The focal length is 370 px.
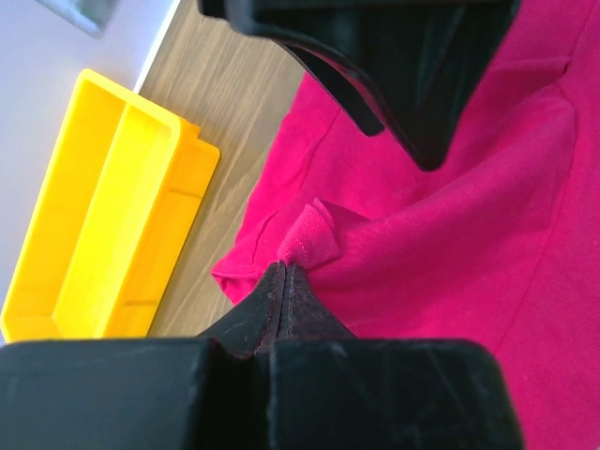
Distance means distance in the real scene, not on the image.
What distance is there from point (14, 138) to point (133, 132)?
0.135 metres

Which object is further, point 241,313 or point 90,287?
point 90,287

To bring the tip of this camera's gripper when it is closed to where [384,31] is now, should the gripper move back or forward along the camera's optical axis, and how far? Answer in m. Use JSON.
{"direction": "back", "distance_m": 0.021}

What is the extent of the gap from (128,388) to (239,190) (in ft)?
1.057

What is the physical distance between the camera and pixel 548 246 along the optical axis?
18.8 centimetres

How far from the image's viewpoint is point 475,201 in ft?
0.604

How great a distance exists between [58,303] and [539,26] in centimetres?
63.5

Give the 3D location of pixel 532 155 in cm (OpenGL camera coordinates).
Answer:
(11.7, 3.8, -18.6)

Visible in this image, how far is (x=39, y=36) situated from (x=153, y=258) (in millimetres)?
286

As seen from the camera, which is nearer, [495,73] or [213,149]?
[495,73]

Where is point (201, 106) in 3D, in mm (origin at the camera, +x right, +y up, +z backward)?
(-110, 135, -397)

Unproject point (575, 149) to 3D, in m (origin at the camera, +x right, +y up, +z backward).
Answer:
(0.142, 0.042, -0.189)

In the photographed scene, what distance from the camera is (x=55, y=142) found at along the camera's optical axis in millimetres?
471

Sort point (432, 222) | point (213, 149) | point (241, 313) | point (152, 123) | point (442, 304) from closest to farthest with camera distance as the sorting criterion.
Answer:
point (241, 313), point (432, 222), point (442, 304), point (213, 149), point (152, 123)

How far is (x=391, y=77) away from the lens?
0.457 ft

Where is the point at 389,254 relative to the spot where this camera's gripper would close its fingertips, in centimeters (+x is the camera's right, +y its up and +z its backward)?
(4.7, 0.5, -2.4)

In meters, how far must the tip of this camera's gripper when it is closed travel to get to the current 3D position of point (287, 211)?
0.141

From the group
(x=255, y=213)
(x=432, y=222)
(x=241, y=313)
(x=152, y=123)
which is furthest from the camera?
(x=152, y=123)

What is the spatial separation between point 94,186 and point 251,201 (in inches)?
12.14

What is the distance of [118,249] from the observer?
0.457 m

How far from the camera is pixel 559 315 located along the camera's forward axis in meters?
0.184

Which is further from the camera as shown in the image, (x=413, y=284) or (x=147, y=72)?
(x=147, y=72)

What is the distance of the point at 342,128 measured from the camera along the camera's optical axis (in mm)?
276

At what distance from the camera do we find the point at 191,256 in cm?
37.6

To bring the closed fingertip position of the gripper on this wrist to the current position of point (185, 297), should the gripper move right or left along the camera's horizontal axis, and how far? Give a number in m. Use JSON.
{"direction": "left", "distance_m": 0.114}

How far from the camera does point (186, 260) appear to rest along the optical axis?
380 mm

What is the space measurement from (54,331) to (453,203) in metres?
0.567
